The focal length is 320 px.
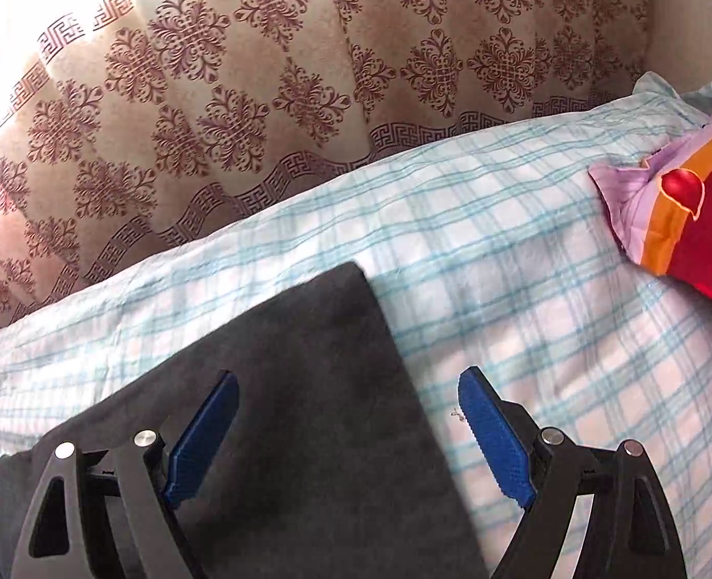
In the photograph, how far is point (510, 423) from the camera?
0.251ft

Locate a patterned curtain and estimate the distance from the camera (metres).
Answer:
(250, 99), 0.383 metres

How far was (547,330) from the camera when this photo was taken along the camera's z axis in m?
0.153

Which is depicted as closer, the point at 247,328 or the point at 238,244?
the point at 247,328

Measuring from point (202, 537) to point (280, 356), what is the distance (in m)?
0.120

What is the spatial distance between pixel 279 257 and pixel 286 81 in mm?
322

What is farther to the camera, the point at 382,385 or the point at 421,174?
the point at 421,174

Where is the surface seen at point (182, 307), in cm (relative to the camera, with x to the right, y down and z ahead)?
(-13.7, 1.5, 22.5)

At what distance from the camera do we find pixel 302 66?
354mm

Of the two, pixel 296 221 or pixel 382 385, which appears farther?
pixel 296 221

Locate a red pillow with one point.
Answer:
[704,213]

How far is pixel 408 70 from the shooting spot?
0.399 metres

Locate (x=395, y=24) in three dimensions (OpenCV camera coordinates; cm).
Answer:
(5.9, -38.2, 33.9)

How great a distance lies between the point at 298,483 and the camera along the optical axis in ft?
0.448

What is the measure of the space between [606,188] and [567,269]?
2.94 inches

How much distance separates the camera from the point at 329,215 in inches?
9.11

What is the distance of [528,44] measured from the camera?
0.333 meters

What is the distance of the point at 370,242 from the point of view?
0.202 metres

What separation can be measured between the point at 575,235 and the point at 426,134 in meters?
0.399
